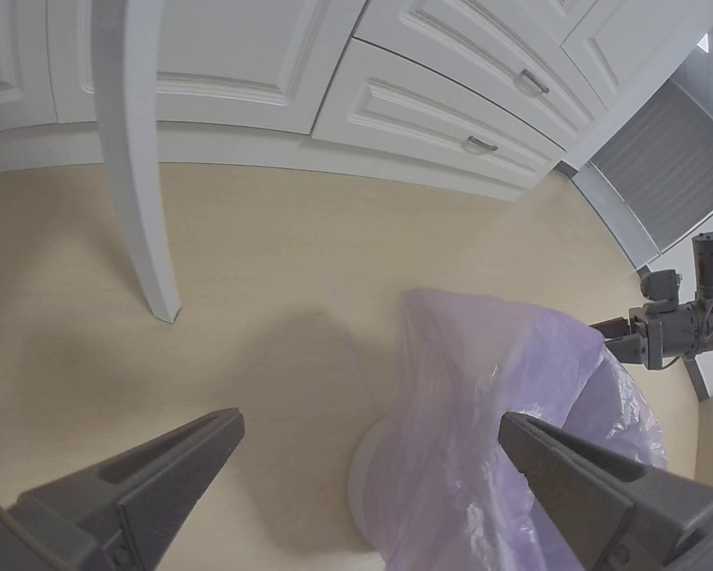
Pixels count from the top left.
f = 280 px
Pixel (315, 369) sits 0.35 m from the camera.
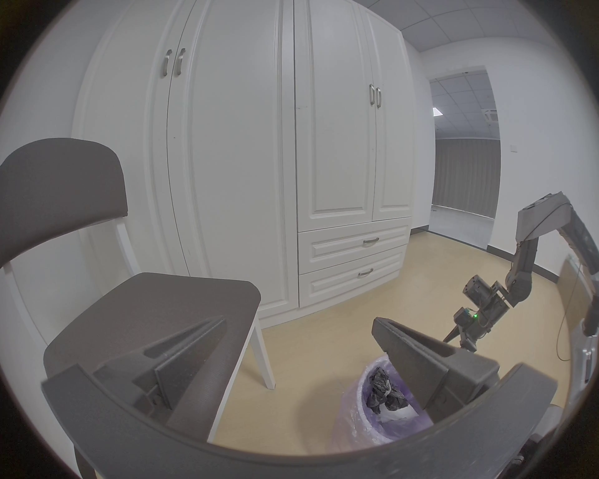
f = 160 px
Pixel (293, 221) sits 0.58 m from the camera.
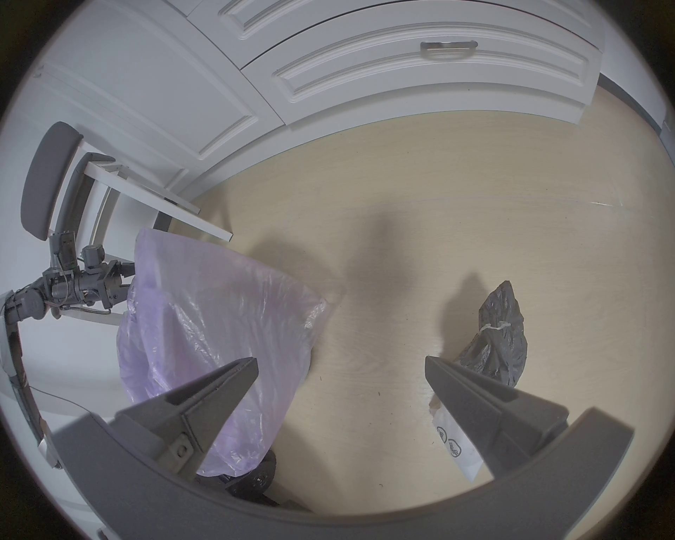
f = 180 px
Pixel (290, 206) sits 0.42 m from the camera.
